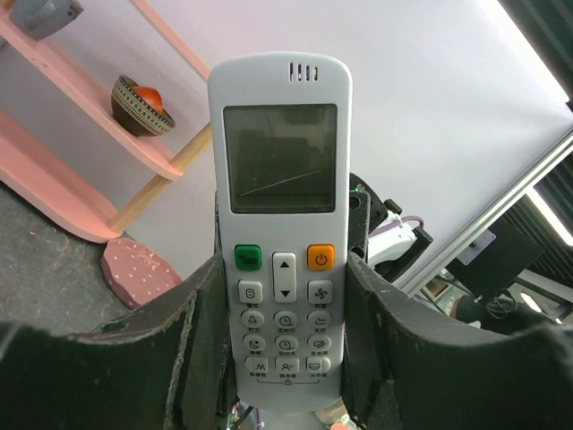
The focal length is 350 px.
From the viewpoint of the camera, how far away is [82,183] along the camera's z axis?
70.0 cm

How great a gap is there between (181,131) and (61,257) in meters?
0.366

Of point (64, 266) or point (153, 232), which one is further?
point (153, 232)

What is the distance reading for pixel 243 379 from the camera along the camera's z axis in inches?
5.65

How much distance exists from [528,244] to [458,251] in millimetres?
250

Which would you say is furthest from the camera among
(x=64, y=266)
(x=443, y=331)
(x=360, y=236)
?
(x=64, y=266)

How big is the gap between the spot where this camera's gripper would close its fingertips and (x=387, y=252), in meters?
0.355

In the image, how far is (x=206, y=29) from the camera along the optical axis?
739mm

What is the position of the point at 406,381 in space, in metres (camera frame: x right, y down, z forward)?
(0.021, 0.030, 0.063)

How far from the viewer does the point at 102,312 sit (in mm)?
511

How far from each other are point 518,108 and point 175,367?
985 mm

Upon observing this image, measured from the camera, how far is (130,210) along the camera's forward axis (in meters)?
0.652

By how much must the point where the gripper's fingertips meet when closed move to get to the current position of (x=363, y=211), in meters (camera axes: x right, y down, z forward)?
(0.044, -0.022, 0.059)

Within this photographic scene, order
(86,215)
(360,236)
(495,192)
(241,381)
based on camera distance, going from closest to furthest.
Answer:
(241,381) → (360,236) → (86,215) → (495,192)

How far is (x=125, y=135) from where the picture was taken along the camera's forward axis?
0.549m

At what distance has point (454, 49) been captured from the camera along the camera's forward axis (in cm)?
79.0

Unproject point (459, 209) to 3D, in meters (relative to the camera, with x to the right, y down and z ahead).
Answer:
(0.411, -0.016, 0.856)

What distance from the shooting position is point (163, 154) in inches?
25.75

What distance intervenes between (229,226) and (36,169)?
644 mm

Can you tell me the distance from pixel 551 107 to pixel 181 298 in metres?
1.024

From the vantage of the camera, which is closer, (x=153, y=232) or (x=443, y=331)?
(x=443, y=331)

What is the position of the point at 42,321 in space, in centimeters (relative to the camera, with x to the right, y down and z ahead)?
(-30.0, 12.7, 41.7)

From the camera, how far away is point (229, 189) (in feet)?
0.397

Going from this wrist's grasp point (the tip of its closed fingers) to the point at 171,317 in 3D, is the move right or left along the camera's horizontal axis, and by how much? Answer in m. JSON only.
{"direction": "left", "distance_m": 0.025}

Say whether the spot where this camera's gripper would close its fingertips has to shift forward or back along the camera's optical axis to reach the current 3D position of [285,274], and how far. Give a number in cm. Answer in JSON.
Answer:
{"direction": "back", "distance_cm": 2.2}

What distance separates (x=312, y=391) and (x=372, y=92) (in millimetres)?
757

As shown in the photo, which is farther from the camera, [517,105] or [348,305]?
[517,105]
